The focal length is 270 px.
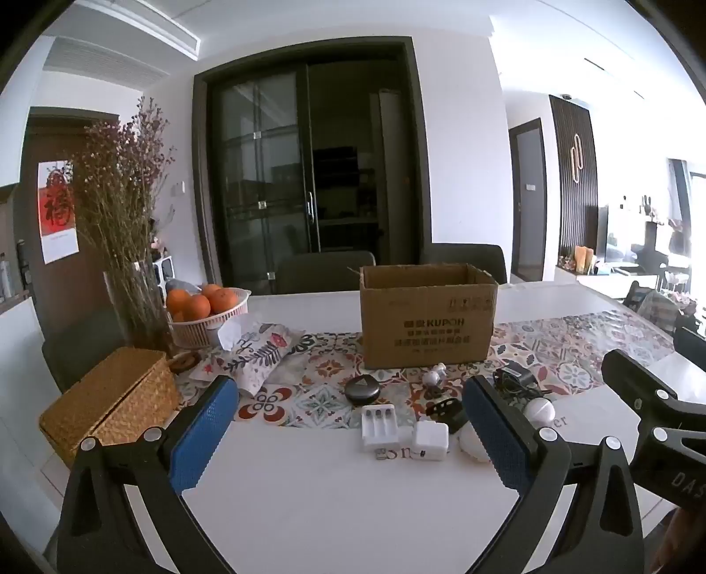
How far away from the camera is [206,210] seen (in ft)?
5.434

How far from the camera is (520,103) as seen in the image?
2159 mm

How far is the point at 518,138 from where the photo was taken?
2.724m

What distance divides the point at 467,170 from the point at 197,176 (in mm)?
1804

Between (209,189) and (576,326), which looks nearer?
(576,326)

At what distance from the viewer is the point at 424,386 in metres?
0.415

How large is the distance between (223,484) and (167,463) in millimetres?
284

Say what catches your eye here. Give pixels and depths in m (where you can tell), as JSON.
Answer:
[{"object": "round black case", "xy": [362, 390], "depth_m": 0.387}, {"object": "white square plug adapter", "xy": [429, 440], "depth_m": 0.277}, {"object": "woven straw box", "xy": [110, 402]}, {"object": "white battery charger", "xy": [379, 427], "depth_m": 0.337}]

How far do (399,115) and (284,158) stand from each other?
0.849 m

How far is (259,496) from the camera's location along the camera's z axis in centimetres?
23.9

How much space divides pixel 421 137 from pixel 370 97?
1.776ft

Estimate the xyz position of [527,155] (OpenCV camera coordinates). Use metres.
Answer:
(2.374, -1.939, 2.683)

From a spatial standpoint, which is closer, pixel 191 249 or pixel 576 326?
pixel 576 326

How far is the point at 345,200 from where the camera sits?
5.938 ft

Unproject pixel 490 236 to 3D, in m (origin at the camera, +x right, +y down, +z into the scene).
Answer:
(0.928, -0.426, 1.596)

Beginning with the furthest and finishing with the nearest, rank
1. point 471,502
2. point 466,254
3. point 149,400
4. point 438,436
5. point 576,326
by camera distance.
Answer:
point 466,254 → point 576,326 → point 149,400 → point 438,436 → point 471,502

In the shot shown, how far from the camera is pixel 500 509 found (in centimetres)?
19.1

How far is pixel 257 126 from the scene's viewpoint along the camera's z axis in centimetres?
151.4
